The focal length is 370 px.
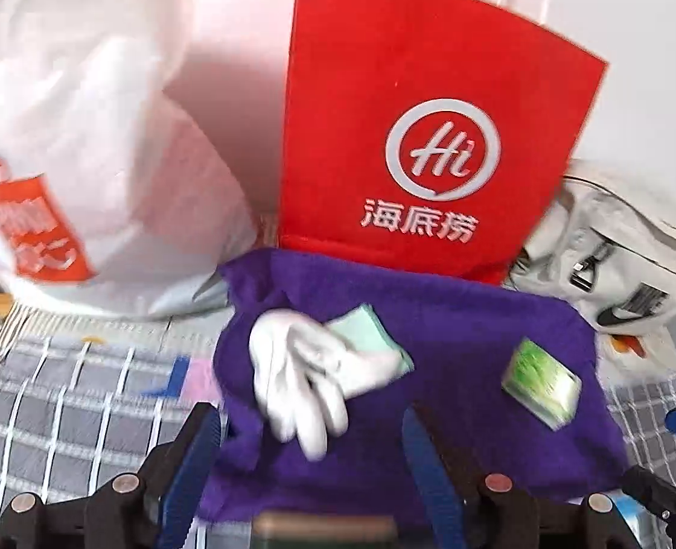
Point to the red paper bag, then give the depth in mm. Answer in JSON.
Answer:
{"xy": [433, 139], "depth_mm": 244}

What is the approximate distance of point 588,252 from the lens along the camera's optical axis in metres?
0.329

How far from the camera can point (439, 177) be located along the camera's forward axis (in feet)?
0.874

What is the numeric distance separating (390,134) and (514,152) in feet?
0.317

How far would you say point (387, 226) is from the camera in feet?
0.994

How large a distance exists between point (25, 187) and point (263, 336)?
18.3cm

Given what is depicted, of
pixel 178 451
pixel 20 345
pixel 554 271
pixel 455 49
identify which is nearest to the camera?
pixel 178 451

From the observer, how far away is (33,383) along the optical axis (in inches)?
8.54

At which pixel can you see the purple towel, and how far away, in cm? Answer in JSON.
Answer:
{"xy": [469, 356], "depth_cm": 32.0}

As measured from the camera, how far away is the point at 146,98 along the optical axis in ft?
0.496

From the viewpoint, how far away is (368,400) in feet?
0.895

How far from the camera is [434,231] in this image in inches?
12.02

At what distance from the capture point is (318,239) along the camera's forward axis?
31.8cm

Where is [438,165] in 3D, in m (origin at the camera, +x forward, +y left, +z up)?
(0.259, -0.074, 0.082)

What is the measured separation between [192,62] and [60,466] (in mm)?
359

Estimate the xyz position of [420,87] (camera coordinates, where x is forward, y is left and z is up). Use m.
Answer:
(0.217, -0.055, 0.123)

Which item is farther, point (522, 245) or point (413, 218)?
point (522, 245)

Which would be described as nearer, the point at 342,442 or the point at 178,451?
the point at 178,451

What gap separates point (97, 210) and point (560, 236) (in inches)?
15.63
